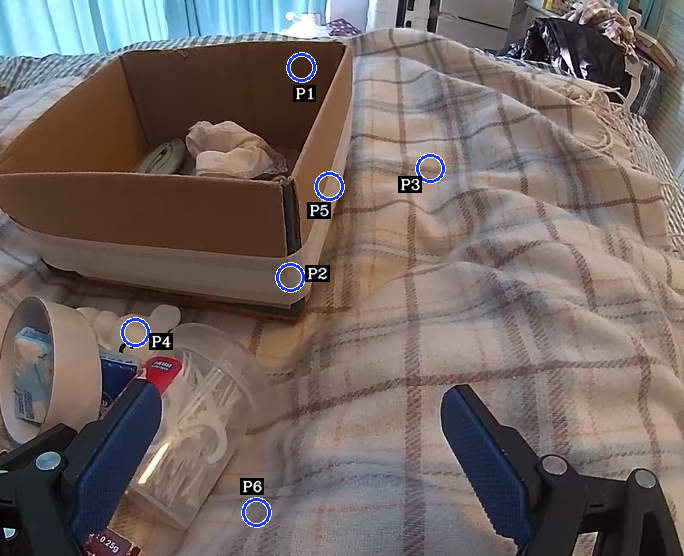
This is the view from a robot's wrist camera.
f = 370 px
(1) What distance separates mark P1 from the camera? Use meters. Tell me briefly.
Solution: Roughly 0.262 metres from the viewpoint.
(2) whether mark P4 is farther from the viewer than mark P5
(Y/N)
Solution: N.
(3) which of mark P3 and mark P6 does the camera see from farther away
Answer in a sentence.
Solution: Mark P3 lies farther out.
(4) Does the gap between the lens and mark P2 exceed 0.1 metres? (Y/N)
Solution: Y.
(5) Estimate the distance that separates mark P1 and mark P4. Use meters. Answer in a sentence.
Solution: My estimate is 0.230 metres.
